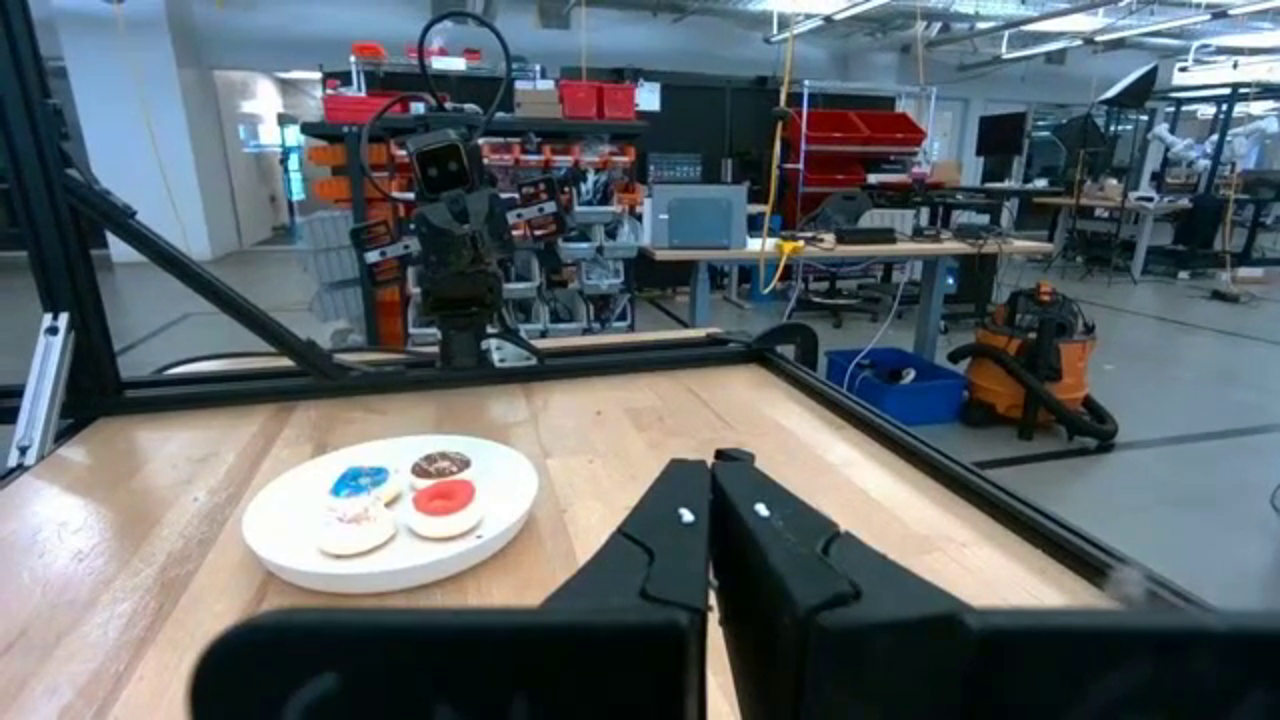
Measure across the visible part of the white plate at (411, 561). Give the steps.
Real span ≈ 18.3 cm
Edges: (245, 535), (534, 494)
Apparent span = √((534 − 245)² + (535 − 494)²) = 292 px
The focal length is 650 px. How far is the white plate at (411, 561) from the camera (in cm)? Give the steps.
Depth = focal length × real span / apparent span = 650 × 18.3 / 292 = 40.7 cm
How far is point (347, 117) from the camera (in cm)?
229.3
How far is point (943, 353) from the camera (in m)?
3.323
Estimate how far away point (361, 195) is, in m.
2.179
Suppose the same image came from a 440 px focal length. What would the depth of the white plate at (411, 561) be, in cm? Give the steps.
Depth = focal length × real span / apparent span = 440 × 18.3 / 292 = 27.6 cm
